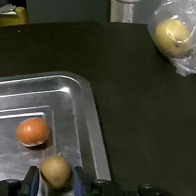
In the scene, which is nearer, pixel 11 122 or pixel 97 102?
pixel 11 122

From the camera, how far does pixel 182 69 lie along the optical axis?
295 millimetres

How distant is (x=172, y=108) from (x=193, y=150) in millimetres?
57

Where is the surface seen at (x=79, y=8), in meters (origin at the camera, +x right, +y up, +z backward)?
(-0.076, 0.437, -0.999)

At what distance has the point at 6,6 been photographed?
1.369m

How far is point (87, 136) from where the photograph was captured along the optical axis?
7.59 inches

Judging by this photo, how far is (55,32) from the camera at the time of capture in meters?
0.355

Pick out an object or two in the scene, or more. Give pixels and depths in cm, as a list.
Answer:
- steel tray (94, 123): 20.3 cm

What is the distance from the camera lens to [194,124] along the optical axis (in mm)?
232

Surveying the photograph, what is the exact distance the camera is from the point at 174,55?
296 millimetres

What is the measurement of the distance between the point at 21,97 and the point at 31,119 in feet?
0.204

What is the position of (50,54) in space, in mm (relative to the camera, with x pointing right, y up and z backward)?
(-67, 65, -309)

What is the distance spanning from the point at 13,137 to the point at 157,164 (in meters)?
0.144

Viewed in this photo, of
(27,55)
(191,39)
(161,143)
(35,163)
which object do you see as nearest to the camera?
(35,163)

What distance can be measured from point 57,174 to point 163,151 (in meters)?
0.116

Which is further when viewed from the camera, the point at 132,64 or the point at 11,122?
the point at 132,64

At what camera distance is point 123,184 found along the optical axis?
0.583 ft

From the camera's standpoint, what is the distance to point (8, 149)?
0.192 m
